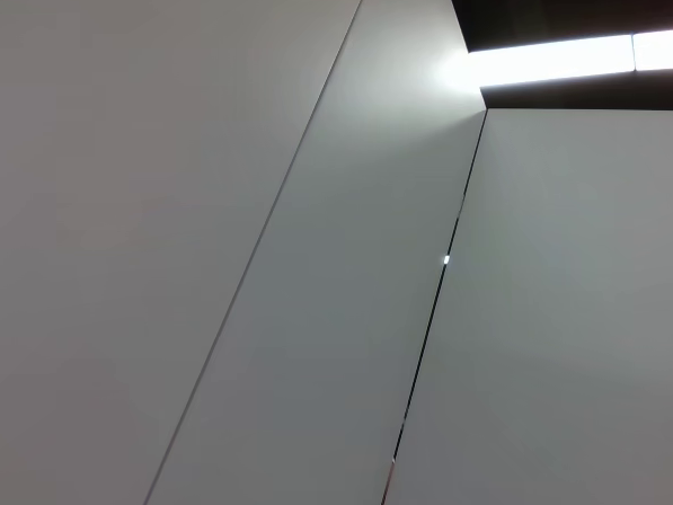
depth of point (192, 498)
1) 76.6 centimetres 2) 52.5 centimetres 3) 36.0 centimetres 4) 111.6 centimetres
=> 2
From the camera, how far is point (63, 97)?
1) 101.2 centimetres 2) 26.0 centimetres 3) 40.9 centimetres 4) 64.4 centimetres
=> 3
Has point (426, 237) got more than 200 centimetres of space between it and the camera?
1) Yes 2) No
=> 2
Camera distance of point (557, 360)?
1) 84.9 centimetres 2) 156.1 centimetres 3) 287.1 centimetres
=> 1
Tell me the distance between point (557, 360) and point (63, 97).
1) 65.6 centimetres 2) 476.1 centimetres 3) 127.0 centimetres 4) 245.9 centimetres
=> 1
